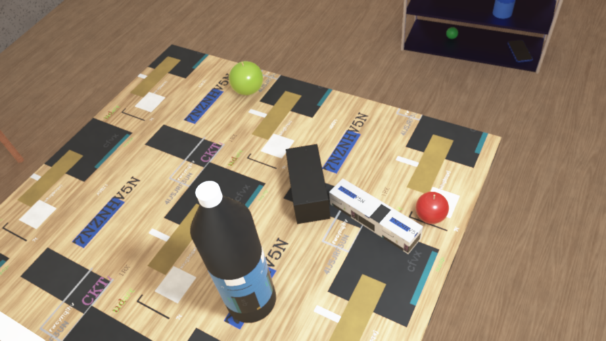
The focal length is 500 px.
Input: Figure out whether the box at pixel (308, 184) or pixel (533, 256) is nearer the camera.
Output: the box at pixel (308, 184)
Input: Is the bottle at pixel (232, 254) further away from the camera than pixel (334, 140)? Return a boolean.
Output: false
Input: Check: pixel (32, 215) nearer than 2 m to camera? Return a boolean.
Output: true
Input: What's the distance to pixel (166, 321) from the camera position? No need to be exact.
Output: 0.86 m
